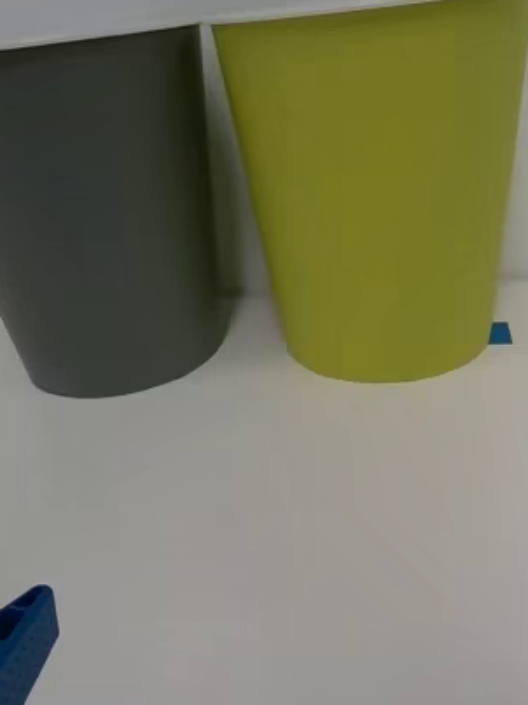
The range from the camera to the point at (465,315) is 45.9 cm.
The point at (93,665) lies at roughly 28.7 cm from the camera.
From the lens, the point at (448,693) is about 25.1 cm away.
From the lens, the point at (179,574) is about 33.0 cm away.
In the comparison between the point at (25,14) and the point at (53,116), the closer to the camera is the point at (53,116).
